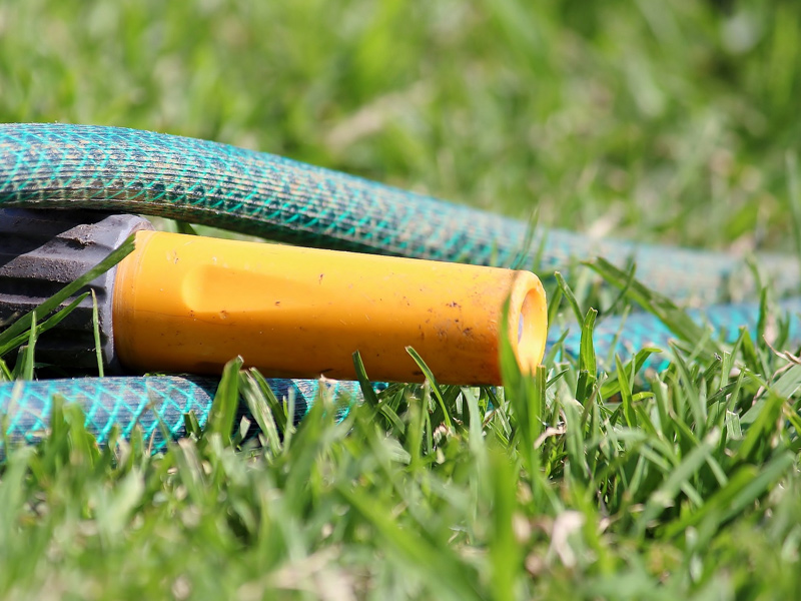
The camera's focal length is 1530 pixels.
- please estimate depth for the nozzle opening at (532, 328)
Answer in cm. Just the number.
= 27.1
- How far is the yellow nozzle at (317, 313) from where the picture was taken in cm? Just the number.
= 26.7
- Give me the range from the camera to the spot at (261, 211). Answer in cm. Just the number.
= 30.5
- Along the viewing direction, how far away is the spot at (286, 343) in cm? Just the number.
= 27.1
